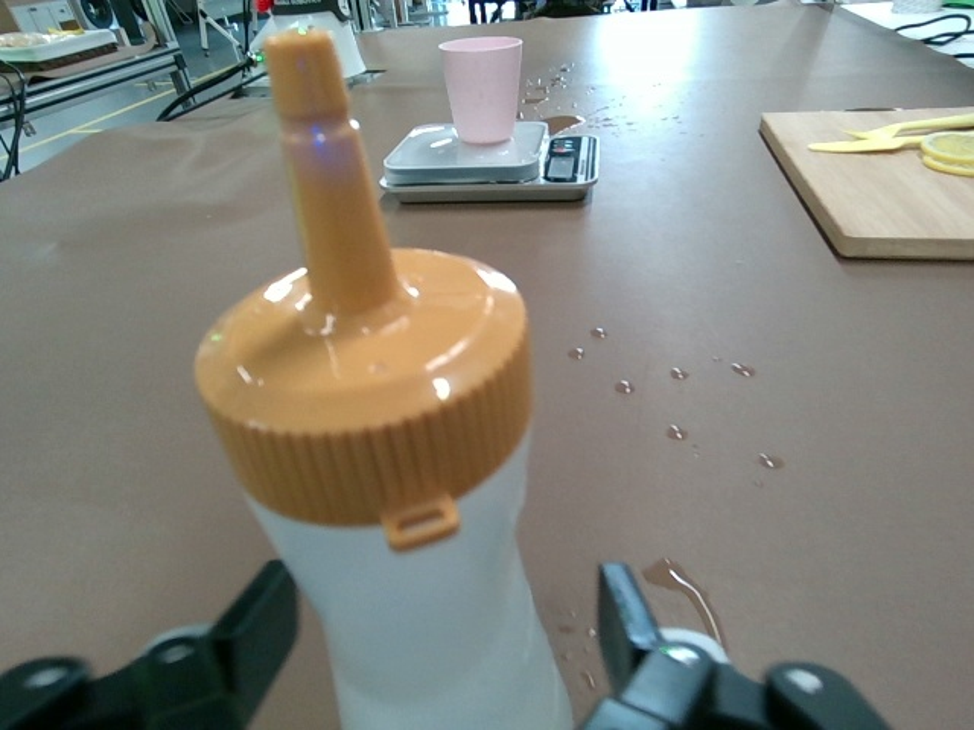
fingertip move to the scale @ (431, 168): left by 4.0 centimetres, up by 19.7 centimetres, forward by 39.8 centimetres
